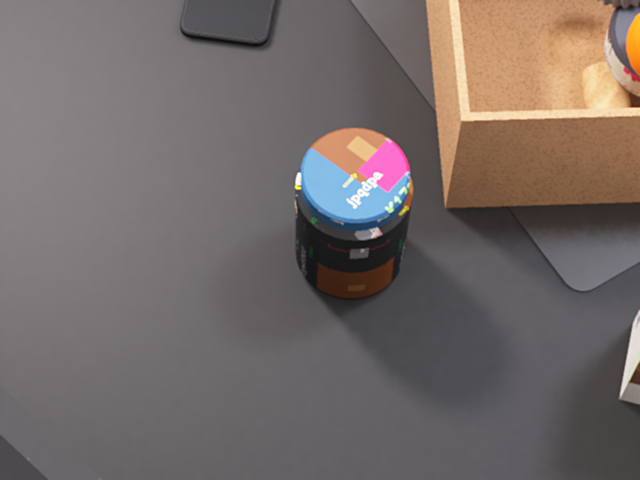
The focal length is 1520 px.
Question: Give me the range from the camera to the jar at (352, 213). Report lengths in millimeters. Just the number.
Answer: 975

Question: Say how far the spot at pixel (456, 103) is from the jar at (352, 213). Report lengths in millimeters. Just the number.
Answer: 115

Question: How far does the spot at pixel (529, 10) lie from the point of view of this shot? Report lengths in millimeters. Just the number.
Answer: 1188

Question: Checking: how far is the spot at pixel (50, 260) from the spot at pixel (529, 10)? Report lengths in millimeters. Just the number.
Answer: 418

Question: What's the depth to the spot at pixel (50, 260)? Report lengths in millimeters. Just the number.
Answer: 1086

